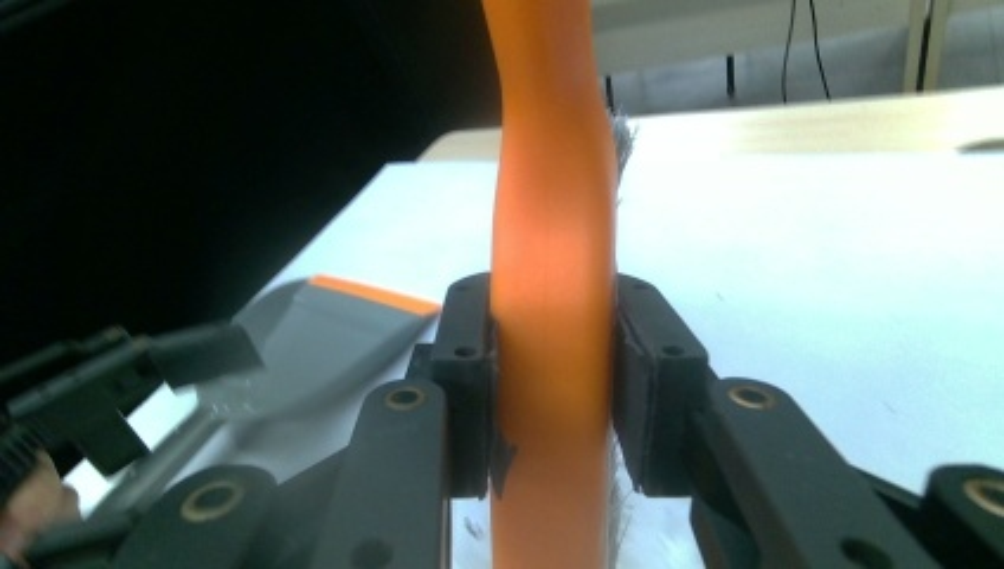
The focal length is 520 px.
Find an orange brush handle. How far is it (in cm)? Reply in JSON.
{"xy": [552, 245], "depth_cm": 8.5}
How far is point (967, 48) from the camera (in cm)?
114.5
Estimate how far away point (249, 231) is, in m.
0.914
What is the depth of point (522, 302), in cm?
8.7
